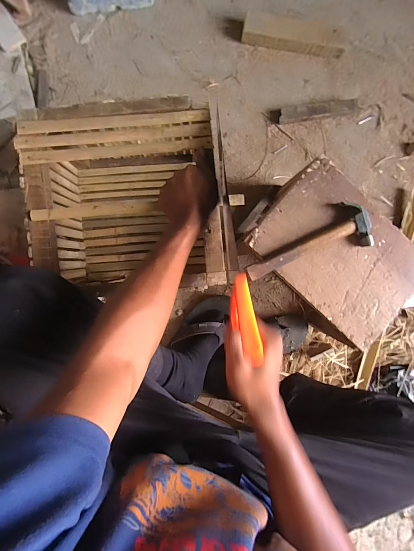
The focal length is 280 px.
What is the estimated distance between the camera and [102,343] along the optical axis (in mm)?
256

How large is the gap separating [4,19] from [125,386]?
0.937 metres

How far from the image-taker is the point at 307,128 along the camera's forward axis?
743 mm

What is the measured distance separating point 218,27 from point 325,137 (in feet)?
1.310

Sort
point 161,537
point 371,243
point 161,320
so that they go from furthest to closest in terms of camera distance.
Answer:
point 371,243 → point 161,320 → point 161,537

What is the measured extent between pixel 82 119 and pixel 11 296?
0.313 metres

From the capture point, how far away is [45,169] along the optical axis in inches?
17.85

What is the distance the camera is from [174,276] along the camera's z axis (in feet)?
1.144

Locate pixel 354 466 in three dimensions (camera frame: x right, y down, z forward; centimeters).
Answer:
(25.2, 32.6, 47.3)

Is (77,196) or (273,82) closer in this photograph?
(77,196)

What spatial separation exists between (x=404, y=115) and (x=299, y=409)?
80.5 centimetres

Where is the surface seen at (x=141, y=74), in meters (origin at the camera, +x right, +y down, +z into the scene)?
(-0.169, -0.519, 0.707)

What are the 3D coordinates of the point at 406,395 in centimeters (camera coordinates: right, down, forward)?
(53.3, 32.2, 74.3)

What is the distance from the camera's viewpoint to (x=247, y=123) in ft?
2.392

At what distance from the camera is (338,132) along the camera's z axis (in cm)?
73.6

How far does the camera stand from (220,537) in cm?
21.1

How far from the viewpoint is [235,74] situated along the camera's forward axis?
0.720m

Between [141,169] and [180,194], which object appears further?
[141,169]

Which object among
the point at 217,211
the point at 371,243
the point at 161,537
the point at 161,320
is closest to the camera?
the point at 161,537

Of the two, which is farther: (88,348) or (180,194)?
(180,194)

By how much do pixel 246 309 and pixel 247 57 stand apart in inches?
28.63

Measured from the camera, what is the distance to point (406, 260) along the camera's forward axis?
0.546 meters

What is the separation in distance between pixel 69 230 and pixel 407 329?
3.050ft
